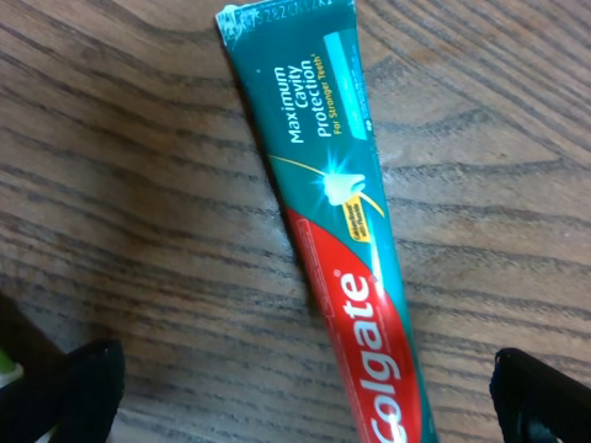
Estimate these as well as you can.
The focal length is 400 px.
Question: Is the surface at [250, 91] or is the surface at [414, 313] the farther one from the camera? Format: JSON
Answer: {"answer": "surface at [414, 313]"}

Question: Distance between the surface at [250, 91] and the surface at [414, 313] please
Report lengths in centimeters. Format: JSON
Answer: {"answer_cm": 8}

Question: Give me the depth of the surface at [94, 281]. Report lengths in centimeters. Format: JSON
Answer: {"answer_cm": 10}

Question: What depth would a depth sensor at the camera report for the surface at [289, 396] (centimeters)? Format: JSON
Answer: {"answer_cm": 12}

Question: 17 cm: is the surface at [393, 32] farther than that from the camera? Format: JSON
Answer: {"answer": false}

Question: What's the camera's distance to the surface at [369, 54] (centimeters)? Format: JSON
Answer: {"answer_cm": 11}

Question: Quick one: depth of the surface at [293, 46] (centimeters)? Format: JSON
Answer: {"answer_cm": 10}

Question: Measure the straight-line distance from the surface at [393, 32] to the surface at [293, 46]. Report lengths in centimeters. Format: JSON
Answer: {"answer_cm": 3}

